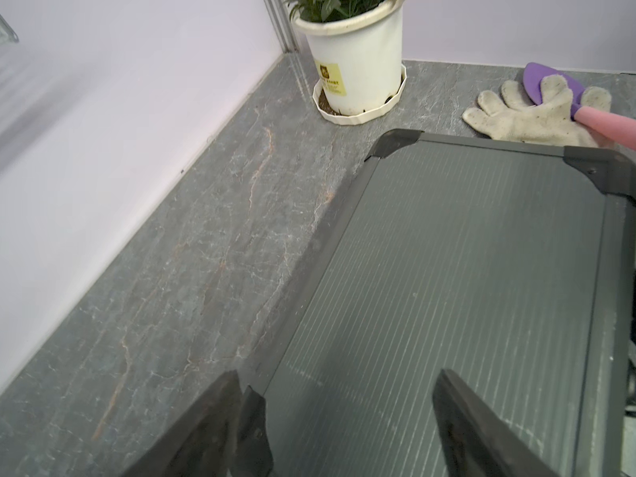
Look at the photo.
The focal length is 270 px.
Input: What depth does the camera see point (x=262, y=177) at, in meters? No need to be exact.
Output: Depth: 0.46 meters.
Input: Which is more close to camera, point (x=197, y=432) or point (x=216, y=177)?
Output: That would be point (x=197, y=432).
Input: Which one is more in the foreground, point (x=319, y=410) or point (x=186, y=383)?
Output: The nearer one is point (x=319, y=410).
Input: Depth to point (x=254, y=295), please. Use meters. No need to be exact.
Output: Roughly 0.36 meters.
Input: How far into the scene is point (x=520, y=318), counting from the camera, in meters? No need to be exact.
Output: 0.17 meters, roughly.
Input: How far do you reckon point (x=319, y=410) is from point (x=262, y=177), in meters? No need to be exact.
Output: About 0.36 meters apart.
